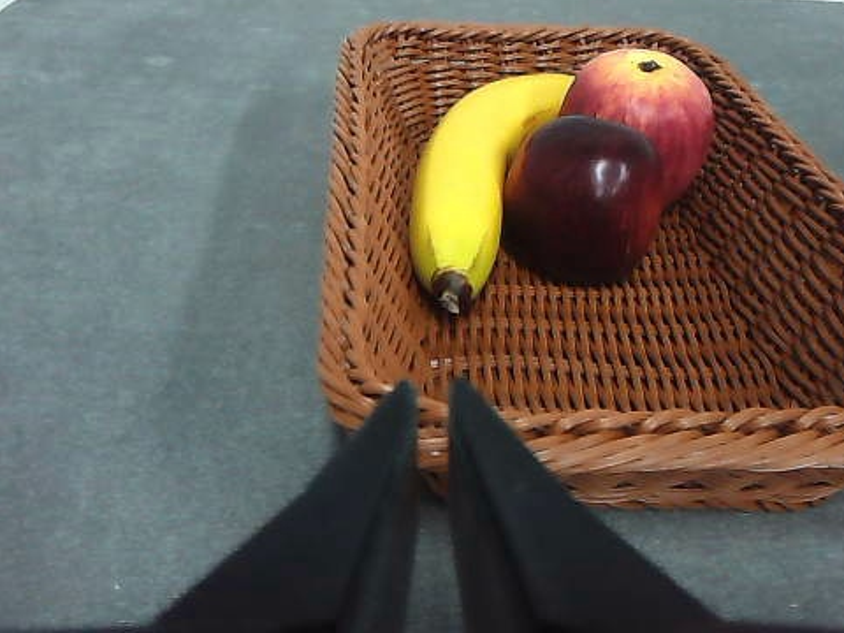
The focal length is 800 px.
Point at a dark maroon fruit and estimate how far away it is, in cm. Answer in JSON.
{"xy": [588, 199], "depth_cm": 30.5}
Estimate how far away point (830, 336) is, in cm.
27.7
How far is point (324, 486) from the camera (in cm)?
8.9
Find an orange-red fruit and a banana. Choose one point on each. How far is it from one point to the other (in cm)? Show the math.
Orange-red fruit: at (649, 104), depth: about 34.1 cm
Banana: at (472, 185), depth: about 32.1 cm
Offset in the image plane: about 8.4 cm
Depth offset = 34.1 - 32.1 = 2.0 cm
Total distance = sqrt(offset in the image plane^2 + depth offset^2) = sqrt(8.4^2 + 2.0^2) = 8.6 cm
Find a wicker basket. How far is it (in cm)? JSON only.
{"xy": [843, 319], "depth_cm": 27.5}
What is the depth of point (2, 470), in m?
0.255
